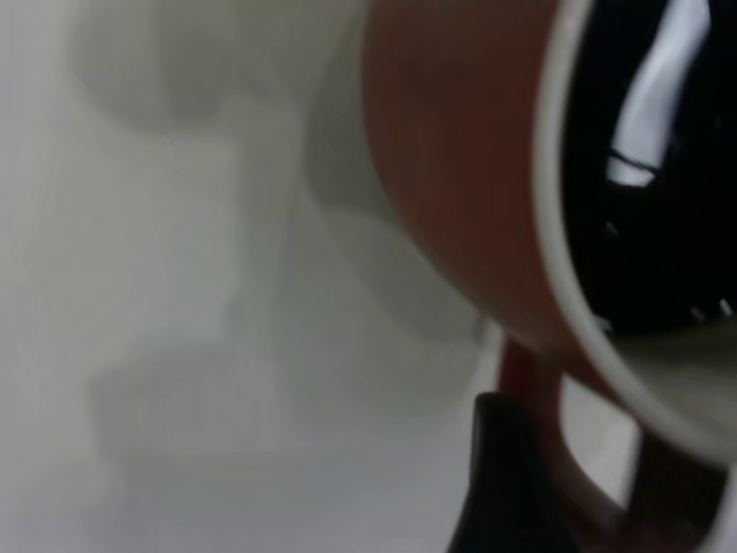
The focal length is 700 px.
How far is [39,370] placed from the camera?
17.5 centimetres

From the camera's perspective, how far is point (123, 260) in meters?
0.169

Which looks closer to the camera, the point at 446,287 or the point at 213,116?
the point at 213,116

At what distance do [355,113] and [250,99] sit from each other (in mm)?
24

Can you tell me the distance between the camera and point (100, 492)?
0.188 metres

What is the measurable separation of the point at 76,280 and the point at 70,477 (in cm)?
5.5

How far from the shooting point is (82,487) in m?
0.187

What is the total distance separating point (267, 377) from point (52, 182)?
6.9 centimetres

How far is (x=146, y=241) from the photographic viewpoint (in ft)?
0.552

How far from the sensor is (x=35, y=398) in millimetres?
177

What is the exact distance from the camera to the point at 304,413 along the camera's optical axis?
7.44 inches

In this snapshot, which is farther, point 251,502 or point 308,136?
point 251,502

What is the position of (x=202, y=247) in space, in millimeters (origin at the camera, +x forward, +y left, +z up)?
(171, 42, 9)

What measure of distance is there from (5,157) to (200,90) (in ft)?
0.149

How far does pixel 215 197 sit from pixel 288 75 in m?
0.033

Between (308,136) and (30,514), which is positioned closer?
(308,136)

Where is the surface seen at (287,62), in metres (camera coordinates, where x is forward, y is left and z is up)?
(0.160, 0.020, 0.050)

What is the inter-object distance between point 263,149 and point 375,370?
0.213 ft

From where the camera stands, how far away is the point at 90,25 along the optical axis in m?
0.152

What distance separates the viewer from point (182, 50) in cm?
15.6

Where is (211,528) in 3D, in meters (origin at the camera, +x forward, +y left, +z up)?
(0.197, 0.046, -0.067)
